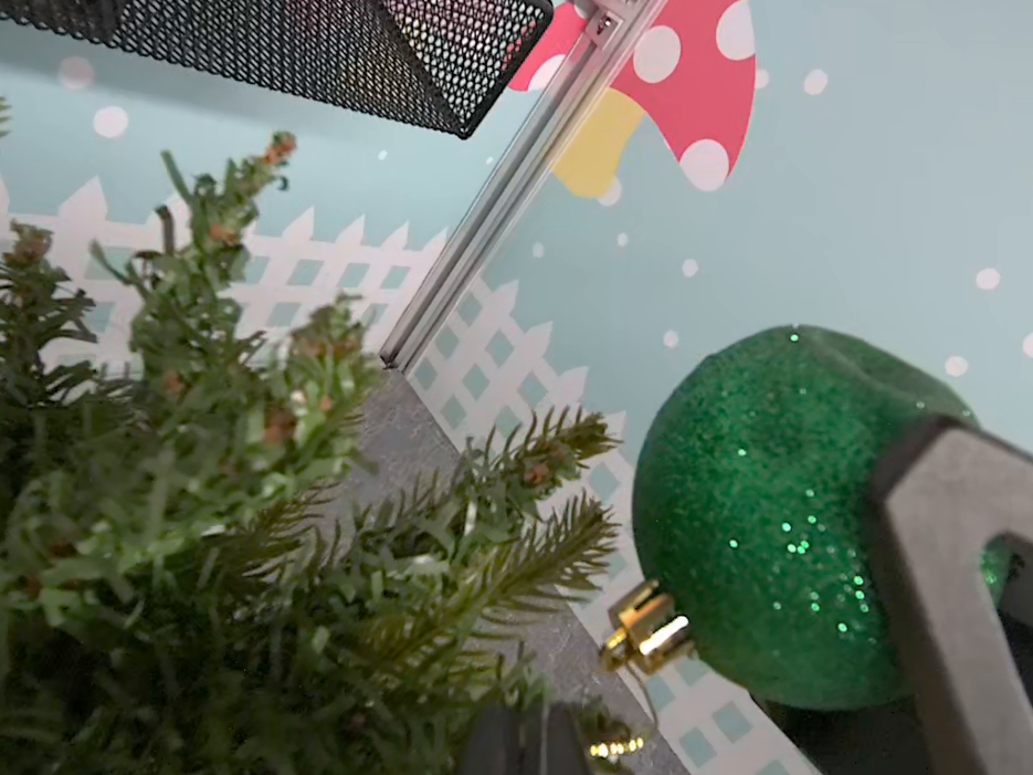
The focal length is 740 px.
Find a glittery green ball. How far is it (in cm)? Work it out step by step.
Pixel: (771, 431)
Endpoints: (744, 686), (831, 332)
Apparent size = √((831 − 744)² + (686 − 332)²) = 365 px
Actual size ≈ 5.4 cm
Depth = focal length × actual size / apparent size = 740 × 5.4 / 365 = 10.9 cm
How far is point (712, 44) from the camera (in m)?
0.662
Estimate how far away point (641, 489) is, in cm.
12.2
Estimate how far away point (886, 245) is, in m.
0.598
